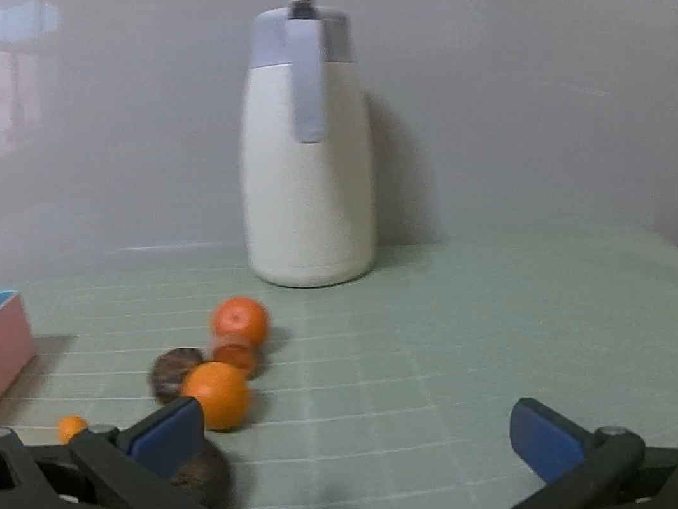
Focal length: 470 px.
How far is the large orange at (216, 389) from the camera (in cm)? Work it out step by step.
Real size ≈ 3.8 cm
Opposite edges: (199, 366), (241, 423)
Size in pixels = √((241 − 199)² + (423 − 366)²) = 71 px
Distance = focal length × real size ÷ size in pixels = 470 × 3.8 ÷ 71 = 25.2 cm
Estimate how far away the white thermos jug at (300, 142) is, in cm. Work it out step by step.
Real size ≈ 11.7 cm
Opposite edges: (241, 146), (369, 139)
Size in pixels = √((369 − 241)² + (146 − 139)²) = 128 px
Distance = focal length × real size ÷ size in pixels = 470 × 11.7 ÷ 128 = 43.0 cm
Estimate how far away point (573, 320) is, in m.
0.36
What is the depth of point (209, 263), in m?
0.51
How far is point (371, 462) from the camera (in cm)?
22.6
